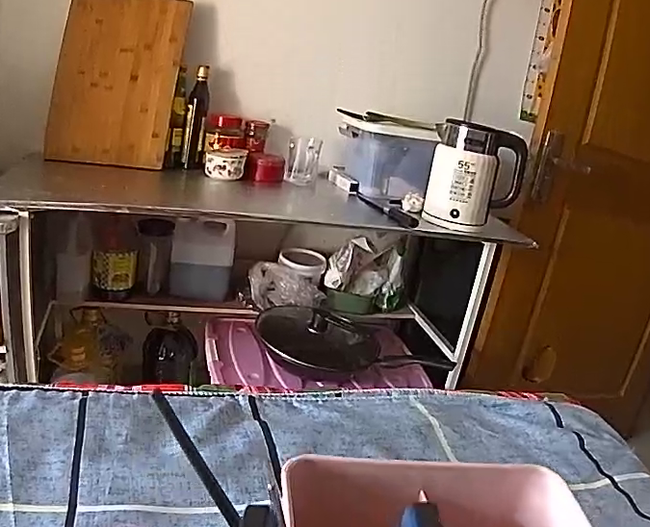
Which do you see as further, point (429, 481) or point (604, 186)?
point (604, 186)

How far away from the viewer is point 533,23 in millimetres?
1641

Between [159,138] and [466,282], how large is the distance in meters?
0.830

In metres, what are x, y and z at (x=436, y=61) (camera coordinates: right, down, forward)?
(0.310, -0.586, 1.605)

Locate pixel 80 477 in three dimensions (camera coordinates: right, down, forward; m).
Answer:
(-0.188, 0.156, 0.402)

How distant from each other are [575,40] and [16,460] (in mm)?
1429

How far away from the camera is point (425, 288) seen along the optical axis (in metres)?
1.671

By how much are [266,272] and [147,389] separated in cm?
103.2

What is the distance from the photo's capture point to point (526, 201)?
1.424m

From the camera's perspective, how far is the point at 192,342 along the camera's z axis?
1559mm

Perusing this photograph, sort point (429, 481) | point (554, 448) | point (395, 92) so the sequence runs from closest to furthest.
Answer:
point (429, 481) < point (554, 448) < point (395, 92)

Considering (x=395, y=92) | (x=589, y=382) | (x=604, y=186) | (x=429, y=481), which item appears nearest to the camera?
(x=429, y=481)

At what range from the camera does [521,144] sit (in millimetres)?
1257

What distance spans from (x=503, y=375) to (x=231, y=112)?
3.408ft

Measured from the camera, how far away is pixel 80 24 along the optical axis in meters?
1.303

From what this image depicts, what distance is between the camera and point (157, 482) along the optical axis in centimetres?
41.4

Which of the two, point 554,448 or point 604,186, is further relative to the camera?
point 604,186

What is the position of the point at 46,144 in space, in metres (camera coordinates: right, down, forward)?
(-0.685, -0.319, 1.347)

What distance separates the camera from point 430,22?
156.1 centimetres

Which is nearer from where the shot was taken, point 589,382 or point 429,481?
point 429,481

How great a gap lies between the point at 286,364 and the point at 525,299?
67.5cm

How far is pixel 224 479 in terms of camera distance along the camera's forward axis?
43.2cm

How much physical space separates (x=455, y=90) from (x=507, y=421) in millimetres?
1277
